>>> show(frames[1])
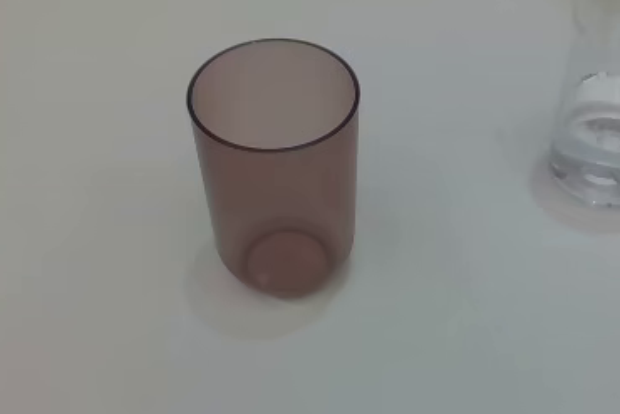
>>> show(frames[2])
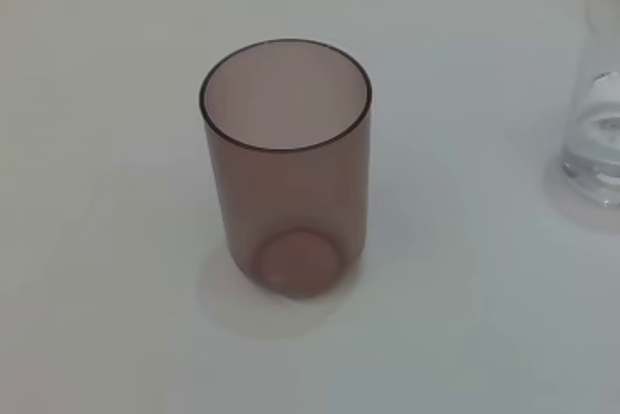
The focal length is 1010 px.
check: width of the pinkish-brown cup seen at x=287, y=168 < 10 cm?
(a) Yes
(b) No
(a)
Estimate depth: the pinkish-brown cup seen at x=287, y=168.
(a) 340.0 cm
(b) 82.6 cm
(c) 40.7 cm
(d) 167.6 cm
(c)
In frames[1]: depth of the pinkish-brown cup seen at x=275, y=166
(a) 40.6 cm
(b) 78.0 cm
(a)
